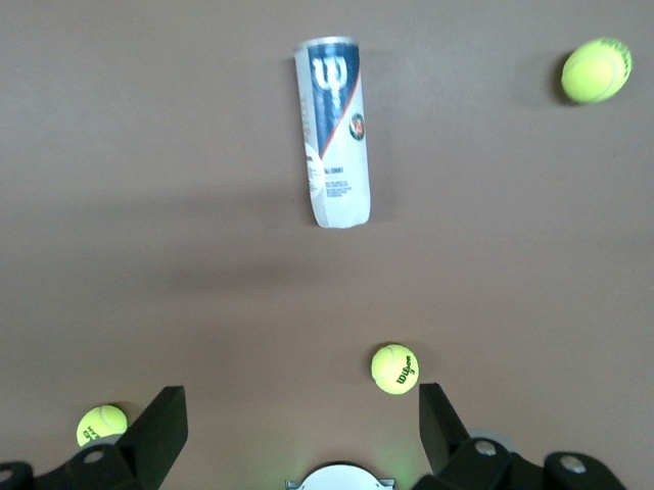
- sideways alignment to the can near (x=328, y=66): 1.3 centimeters right.
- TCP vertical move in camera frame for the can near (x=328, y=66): Up.
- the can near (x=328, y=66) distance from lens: 42.6 centimeters.
